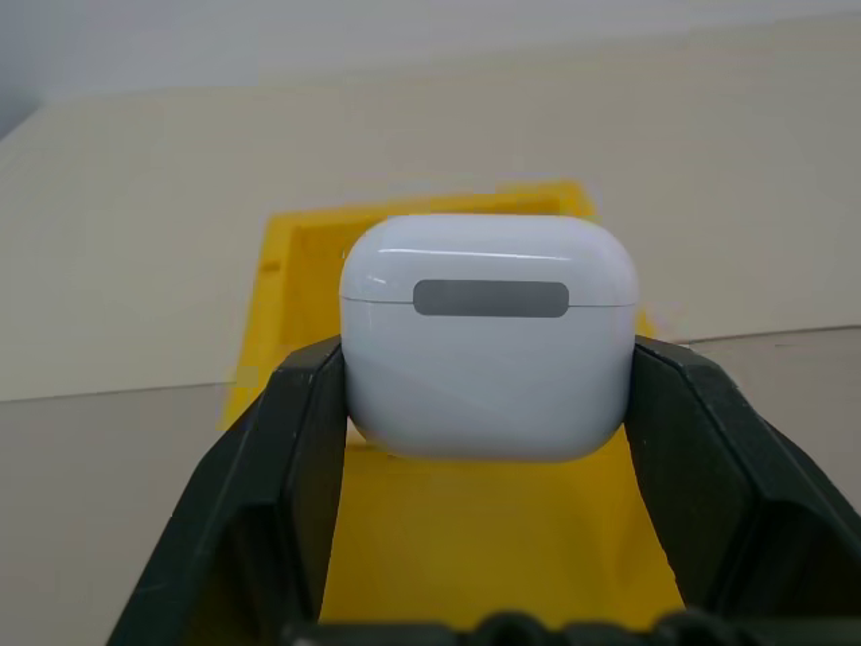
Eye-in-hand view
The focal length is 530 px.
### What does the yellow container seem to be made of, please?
It seems to be made of plastic.

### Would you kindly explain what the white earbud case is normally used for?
It is normally used for storing and charging wireless earbuds.

### Quick check: width of the white case at 487,337? [centimetres] No need to be exact.
Roughly 5 cm.

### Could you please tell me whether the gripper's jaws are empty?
No, the jaws are holding something.

